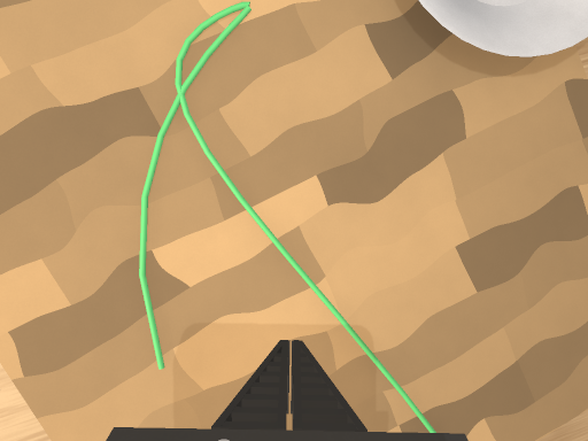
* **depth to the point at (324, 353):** 22.5 cm
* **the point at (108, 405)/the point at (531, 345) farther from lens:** the point at (531, 345)
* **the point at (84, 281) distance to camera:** 20.2 cm
